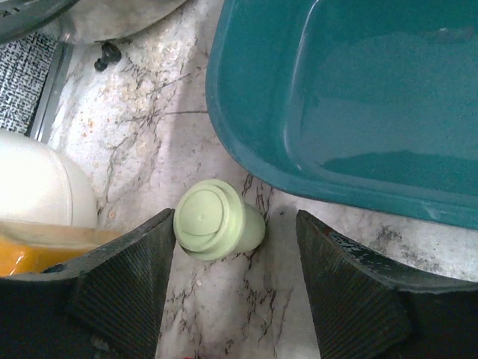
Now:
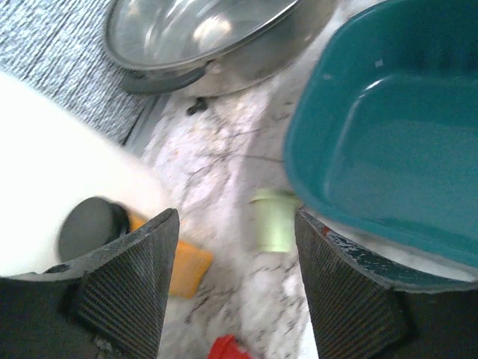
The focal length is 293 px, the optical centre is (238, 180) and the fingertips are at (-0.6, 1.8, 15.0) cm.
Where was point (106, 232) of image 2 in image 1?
out of view
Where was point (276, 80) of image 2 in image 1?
[203, 2]
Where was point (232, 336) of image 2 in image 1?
[193, 353]
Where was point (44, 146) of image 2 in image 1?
out of view
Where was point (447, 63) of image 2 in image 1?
out of view
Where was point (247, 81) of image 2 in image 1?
[160, 7]
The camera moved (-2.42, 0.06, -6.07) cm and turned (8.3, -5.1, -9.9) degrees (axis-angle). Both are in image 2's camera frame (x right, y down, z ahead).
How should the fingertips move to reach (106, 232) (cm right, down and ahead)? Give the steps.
Match in image 1: out of view, so can't triangulate
Estimated depth: about 15.3 cm
Right of the camera = (x - centre x) * depth / focal length = (106 - 238) * 15.3 / 293 = -6.9 cm
Down from the camera = (y - centre y) * depth / focal length = (232 - 180) * 15.3 / 293 = 2.7 cm
Offset = (right, down, depth) - fingertips = (-6.9, 2.7, 15.3) - (-0.6, 1.8, 15.0) = (-6.3, 0.9, 0.3) cm
If I closed now, would that point be between the fingertips? no
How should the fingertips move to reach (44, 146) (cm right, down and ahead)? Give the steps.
Match in image 1: out of view, so can't triangulate
Estimated depth: about 16.8 cm
Right of the camera: about -11.3 cm
Down from the camera: about -2.0 cm
Offset = (right, down, depth) - fingertips = (-11.3, -2.0, 16.8) - (-0.6, 1.8, 15.0) = (-10.7, -3.8, 1.8) cm
If I closed now, would that point be between the fingertips? no
